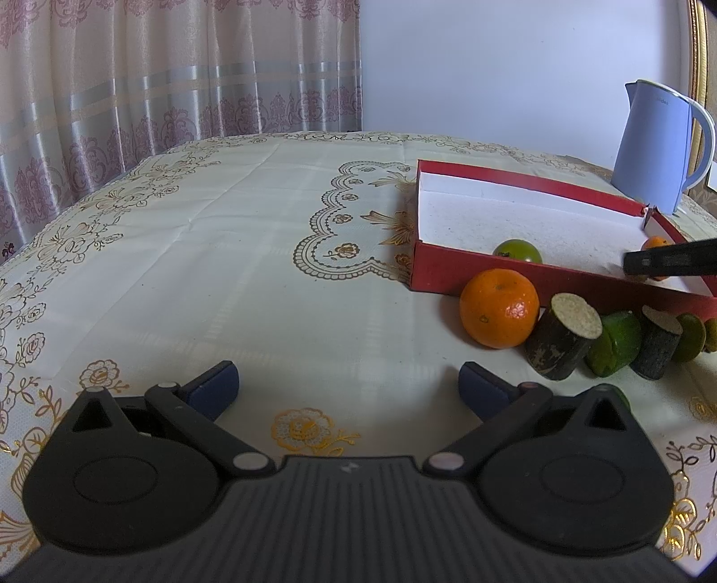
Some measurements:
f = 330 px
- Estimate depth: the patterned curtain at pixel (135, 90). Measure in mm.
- 583mm
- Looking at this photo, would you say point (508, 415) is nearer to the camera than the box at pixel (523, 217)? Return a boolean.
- true
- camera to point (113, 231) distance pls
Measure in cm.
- 28.6cm
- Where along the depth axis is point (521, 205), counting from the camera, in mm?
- 321mm
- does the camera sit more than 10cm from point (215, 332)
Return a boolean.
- true
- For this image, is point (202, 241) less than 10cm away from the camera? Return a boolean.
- false
